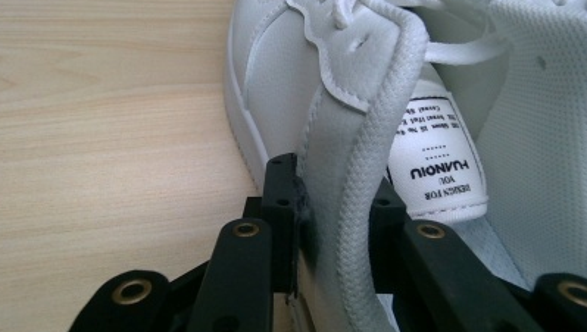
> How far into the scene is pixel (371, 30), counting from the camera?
about 8.6 cm
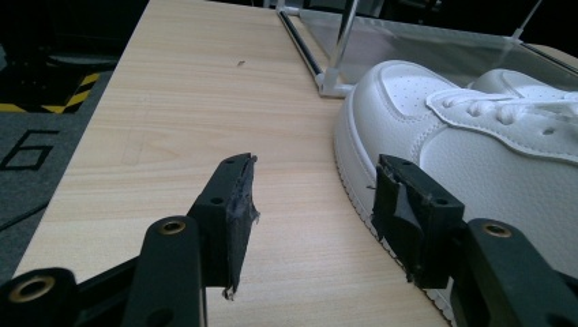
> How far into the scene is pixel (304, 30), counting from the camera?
about 41.2 cm
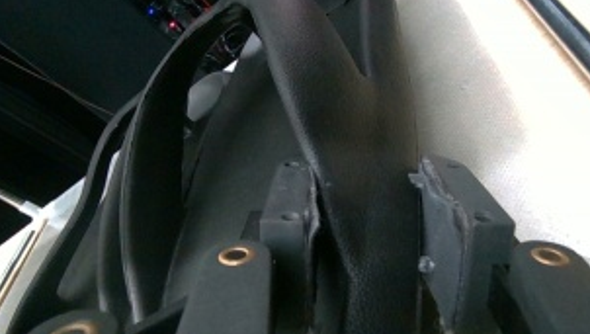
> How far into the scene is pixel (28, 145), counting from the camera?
about 146.6 cm
